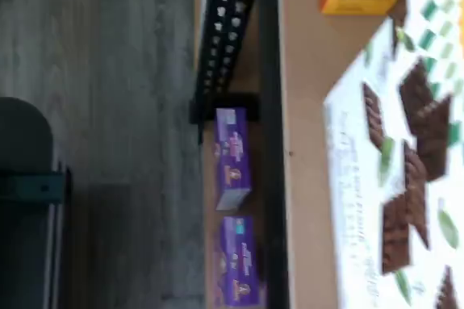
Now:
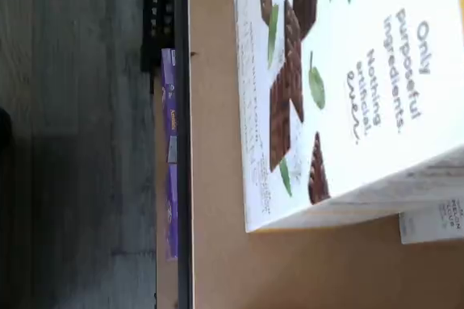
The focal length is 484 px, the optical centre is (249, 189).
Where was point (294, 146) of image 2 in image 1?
[416, 265]
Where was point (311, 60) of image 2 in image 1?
[439, 204]
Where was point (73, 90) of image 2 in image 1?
[126, 142]
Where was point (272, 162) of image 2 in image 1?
[383, 268]
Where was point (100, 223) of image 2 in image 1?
[151, 269]
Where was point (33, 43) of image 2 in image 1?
[90, 99]
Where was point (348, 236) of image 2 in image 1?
out of view
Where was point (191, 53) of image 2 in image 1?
[289, 153]
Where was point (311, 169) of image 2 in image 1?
[440, 293]
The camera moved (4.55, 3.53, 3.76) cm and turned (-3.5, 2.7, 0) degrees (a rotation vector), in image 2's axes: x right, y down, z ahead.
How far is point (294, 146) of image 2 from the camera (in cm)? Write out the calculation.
In image 1: (416, 265)
Lens distortion: small
Corrected for the turn = (416, 265) rotated by (3.5, -2.7, 0) degrees = (390, 234)
Shift in x = 390 - 294 = 96 px
Pixels from centre = 390 - 249 = 141 px
Depth = (focal length * move right - pixels from centre * move ahead) / shift = (484 * 4.55 - 141 * 3.76) / 96 = (2202.2 - 530.16) / 96 = 1672.04 / 96 = 17.4 cm
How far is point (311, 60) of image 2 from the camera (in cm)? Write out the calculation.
In image 1: (439, 204)
Lens distortion: small
Corrected for the turn = (439, 204) rotated by (3.5, -2.7, 0) degrees = (413, 174)
Shift in y = 174 - 60 = 114 px
Pixels from centre = 174 - 189 = -15 px
Depth = (focal length * move down - pixels from centre * move ahead) / shift = (484 * 3.53 - (-15) * 3.76) / 114 = (1708.52 - (-56.4)) / 114 = 1764.92 / 114 = 15.5 cm
